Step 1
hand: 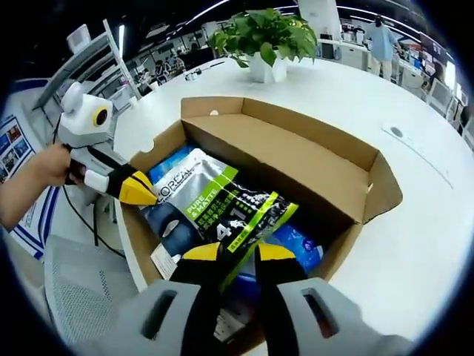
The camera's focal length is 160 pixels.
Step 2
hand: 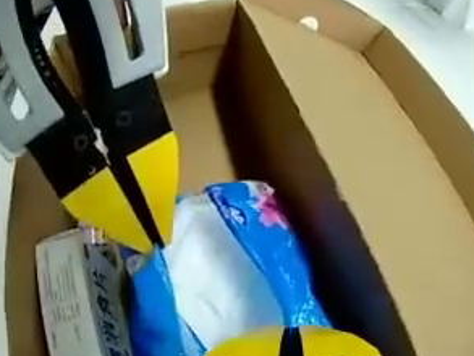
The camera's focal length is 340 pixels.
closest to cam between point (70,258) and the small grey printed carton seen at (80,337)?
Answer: The small grey printed carton seen at (80,337).
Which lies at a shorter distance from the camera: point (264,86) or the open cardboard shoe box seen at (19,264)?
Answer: The open cardboard shoe box seen at (19,264).
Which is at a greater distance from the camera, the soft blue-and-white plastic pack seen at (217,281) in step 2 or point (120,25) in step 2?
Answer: The soft blue-and-white plastic pack seen at (217,281) in step 2.
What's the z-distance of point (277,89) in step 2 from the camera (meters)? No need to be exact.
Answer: Roughly 0.19 metres.
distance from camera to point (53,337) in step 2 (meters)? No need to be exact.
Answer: Roughly 0.13 metres.
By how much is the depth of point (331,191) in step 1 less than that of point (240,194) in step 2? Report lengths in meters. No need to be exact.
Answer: 0.06 metres.
